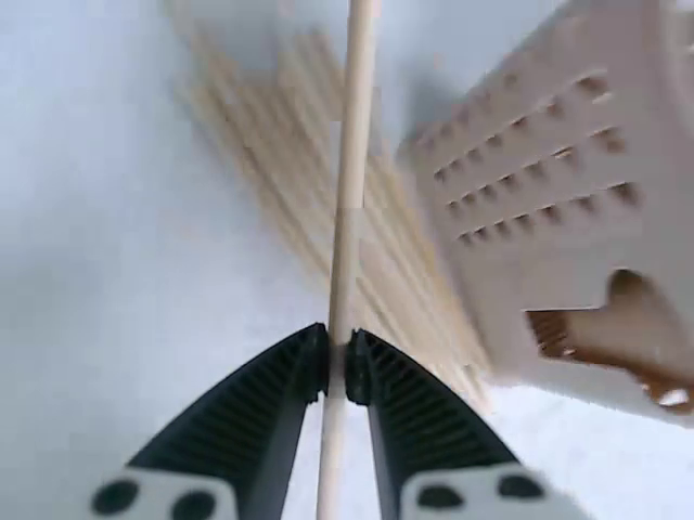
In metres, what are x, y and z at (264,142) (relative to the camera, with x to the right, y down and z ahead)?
(-0.046, -0.059, 0.243)

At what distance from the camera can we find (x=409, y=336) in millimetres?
255

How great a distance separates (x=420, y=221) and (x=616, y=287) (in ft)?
0.387

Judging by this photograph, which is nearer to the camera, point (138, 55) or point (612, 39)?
point (612, 39)

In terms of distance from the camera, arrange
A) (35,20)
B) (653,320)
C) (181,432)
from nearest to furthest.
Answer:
(181,432) < (653,320) < (35,20)

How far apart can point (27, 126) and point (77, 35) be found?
0.155 ft

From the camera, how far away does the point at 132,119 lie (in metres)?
0.228

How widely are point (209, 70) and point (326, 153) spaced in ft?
0.224

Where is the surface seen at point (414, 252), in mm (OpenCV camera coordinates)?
(30, -4, 259)

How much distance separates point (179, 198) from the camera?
232mm

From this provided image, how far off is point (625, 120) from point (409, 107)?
149 mm

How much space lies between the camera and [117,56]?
227mm

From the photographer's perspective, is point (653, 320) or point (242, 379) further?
point (653, 320)

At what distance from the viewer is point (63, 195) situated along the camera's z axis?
219 millimetres

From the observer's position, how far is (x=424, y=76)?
0.267m

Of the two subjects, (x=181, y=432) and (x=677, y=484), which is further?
(x=677, y=484)

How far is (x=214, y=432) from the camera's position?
9.1cm

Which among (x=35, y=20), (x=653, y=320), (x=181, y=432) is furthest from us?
(x=35, y=20)

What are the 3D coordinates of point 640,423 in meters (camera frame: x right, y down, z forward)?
(0.168, 0.097, 0.292)

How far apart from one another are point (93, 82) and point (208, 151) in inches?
2.27

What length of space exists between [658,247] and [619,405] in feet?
0.226

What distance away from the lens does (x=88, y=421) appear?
0.702 feet

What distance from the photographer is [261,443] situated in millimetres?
90
